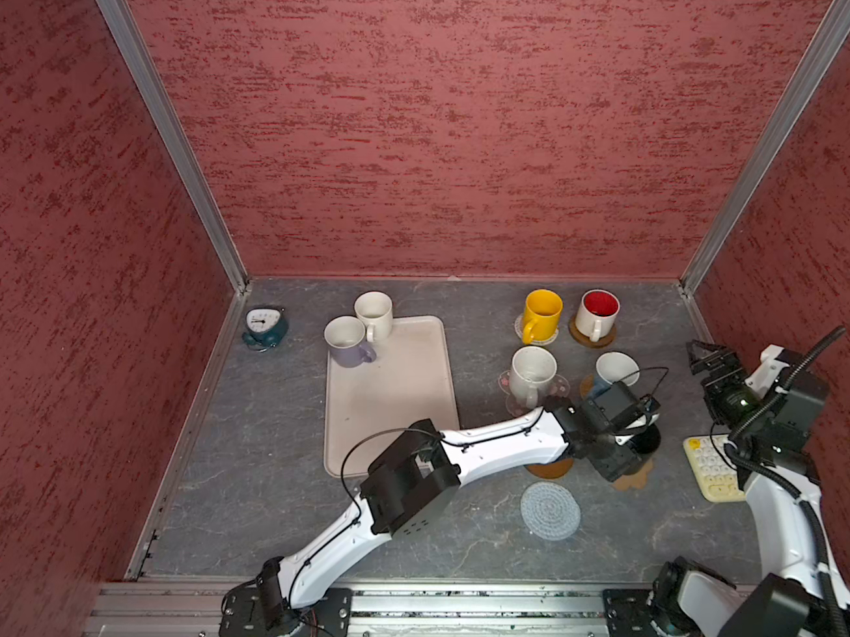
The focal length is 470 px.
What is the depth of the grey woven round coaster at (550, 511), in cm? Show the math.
Physical size ≈ 10.9 cm
Edges: (520, 511), (580, 511)
Size in pixels = 580 − 520 = 60 px
Depth = focal length × physical size / size in pixels = 470 × 10.9 / 60 = 85.4 cm
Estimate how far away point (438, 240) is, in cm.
117.1
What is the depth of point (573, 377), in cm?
104.9
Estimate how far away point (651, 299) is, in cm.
120.8
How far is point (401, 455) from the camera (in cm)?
57.1
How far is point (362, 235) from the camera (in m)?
1.164
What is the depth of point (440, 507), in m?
0.555
